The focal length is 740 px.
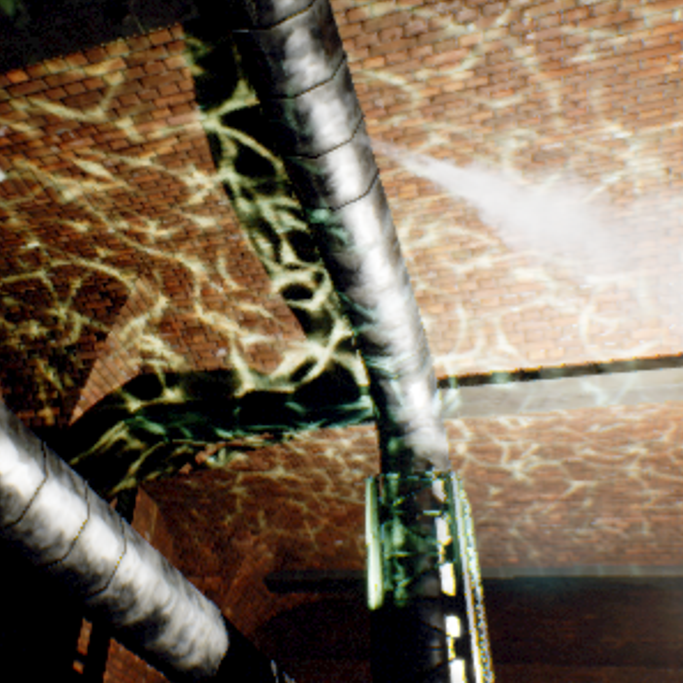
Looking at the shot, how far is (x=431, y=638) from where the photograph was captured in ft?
20.3

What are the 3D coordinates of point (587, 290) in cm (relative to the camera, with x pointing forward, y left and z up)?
(682, -204, 49)

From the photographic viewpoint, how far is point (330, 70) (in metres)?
4.28

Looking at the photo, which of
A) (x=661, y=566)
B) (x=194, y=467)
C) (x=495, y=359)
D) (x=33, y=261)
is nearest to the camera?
(x=33, y=261)

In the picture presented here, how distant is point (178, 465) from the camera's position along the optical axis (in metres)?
9.26

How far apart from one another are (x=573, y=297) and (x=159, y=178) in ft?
12.2

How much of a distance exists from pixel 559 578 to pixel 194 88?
9.09 metres

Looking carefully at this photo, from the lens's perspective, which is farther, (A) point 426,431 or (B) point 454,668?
(A) point 426,431

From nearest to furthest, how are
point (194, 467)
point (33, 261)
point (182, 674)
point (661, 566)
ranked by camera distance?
point (182, 674) → point (33, 261) → point (194, 467) → point (661, 566)

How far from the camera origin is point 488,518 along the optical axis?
35.8ft

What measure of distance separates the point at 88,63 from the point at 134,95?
0.43m

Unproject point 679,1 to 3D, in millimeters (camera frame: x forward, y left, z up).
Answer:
(4572, -1998, 2064)

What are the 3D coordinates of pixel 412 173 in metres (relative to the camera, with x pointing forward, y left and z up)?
(5.84, -0.53, 1.33)

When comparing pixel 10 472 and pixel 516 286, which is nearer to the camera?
pixel 10 472

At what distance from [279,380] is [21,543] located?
404 centimetres

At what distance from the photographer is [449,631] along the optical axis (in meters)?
6.24

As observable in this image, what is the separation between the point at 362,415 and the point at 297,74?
443cm

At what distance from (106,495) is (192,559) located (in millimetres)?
3458

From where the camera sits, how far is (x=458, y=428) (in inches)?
348

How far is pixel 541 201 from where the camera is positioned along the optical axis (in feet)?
20.1

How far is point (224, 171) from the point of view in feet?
18.8

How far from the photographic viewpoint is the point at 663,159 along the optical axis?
5.79 meters

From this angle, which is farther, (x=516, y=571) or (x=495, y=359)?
(x=516, y=571)
